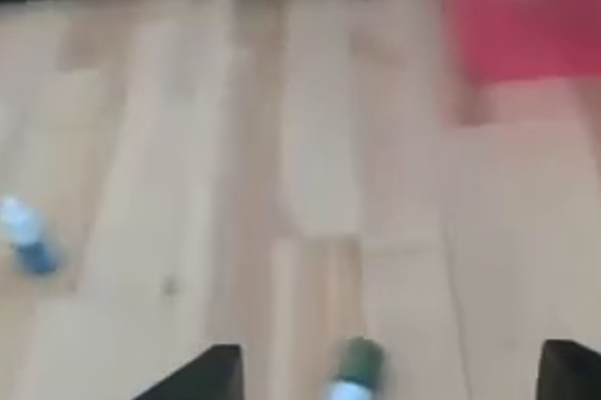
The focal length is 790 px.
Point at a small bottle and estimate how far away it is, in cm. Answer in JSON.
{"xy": [20, 221], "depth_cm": 42.4}
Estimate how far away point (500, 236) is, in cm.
43.3
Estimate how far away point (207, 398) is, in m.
0.084
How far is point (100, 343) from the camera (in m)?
0.415
